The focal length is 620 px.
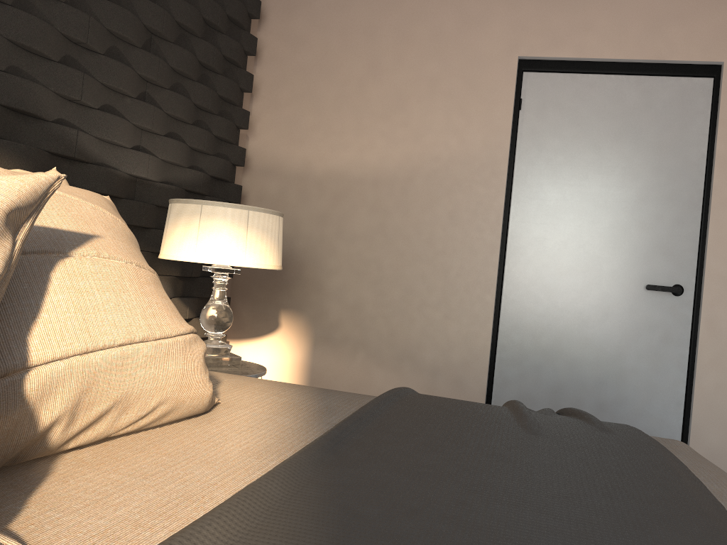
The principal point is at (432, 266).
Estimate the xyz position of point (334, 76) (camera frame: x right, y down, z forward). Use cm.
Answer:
(-54, -104, 343)

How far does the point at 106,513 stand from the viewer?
679 millimetres

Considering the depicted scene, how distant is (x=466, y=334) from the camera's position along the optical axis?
10.6 ft

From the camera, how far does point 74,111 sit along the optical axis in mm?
2187

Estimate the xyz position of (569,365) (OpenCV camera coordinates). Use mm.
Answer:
(697, 504, 3183)

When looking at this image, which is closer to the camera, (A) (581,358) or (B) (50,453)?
(B) (50,453)

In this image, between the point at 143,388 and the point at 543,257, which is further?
the point at 543,257

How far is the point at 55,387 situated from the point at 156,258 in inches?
81.9

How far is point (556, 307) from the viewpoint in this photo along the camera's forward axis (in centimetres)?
320

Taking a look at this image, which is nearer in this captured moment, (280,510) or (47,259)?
(280,510)

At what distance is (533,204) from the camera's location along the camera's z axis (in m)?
3.25

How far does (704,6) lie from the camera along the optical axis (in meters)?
3.07

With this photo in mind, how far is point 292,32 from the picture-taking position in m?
3.49

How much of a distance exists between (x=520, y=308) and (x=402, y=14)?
170cm

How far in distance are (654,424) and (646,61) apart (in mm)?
1815

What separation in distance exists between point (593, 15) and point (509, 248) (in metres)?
1.25

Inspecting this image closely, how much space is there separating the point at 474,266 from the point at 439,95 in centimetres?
93

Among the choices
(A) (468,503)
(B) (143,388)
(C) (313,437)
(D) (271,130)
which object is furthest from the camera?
(D) (271,130)

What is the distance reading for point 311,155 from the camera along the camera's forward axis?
3.44 metres

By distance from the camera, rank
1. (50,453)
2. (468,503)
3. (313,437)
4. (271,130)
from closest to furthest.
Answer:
(468,503) → (50,453) → (313,437) → (271,130)

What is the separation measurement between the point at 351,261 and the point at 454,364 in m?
0.78

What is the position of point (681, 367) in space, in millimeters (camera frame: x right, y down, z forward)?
(1230, 501, 3078)

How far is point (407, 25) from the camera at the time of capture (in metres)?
3.36
